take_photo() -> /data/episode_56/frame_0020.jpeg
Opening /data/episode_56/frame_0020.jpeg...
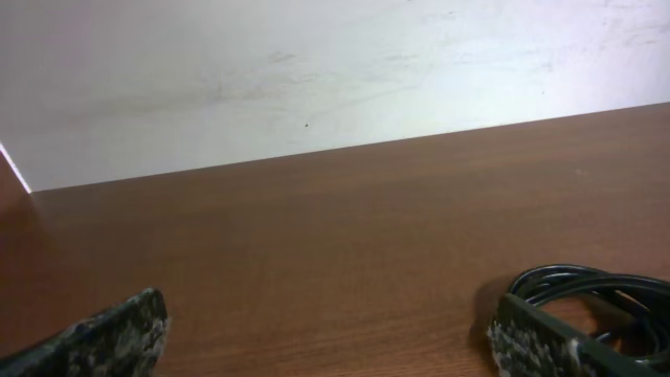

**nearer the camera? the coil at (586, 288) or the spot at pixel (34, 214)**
The coil at (586, 288).

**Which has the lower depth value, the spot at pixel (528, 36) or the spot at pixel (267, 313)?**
The spot at pixel (267, 313).

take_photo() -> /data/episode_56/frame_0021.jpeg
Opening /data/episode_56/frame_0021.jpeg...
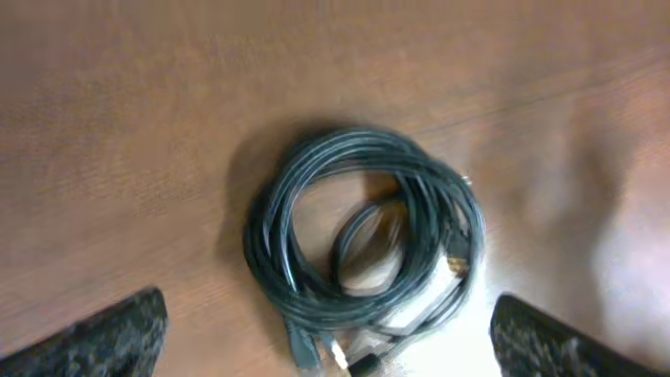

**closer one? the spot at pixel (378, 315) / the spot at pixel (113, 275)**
The spot at pixel (113, 275).

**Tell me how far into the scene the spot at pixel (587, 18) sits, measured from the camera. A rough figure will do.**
31 cm.

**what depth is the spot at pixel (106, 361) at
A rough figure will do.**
7 cm.

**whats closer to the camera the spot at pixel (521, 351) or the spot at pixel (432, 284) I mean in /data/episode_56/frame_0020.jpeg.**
The spot at pixel (521, 351).

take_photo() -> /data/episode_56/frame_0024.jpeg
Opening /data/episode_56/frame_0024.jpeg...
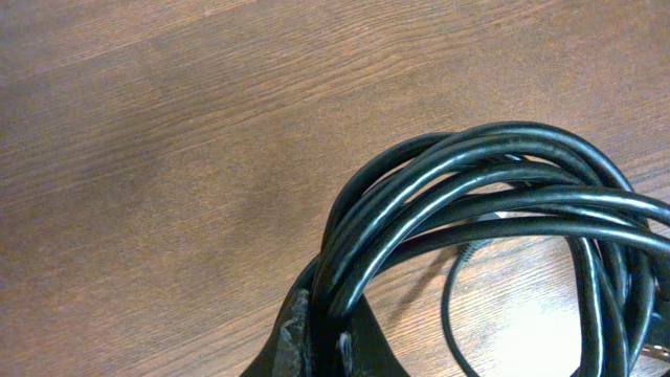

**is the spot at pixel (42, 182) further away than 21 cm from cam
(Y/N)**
Y.

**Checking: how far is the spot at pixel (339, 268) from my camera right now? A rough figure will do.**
9 cm.

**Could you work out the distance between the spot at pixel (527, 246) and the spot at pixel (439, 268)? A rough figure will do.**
7 cm.

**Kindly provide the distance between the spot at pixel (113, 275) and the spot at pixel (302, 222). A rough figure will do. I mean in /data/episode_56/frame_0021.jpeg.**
10 cm.

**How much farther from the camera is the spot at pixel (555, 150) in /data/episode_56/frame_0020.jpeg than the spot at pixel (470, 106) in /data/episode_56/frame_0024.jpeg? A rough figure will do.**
25 cm.

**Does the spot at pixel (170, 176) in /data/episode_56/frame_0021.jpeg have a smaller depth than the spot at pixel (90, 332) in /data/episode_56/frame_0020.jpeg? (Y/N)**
N.

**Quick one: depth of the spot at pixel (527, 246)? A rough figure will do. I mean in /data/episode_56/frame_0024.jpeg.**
26 cm.

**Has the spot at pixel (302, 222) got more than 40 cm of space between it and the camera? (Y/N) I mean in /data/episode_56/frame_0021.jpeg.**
N.

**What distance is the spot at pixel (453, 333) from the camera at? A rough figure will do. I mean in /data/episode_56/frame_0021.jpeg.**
25 cm.

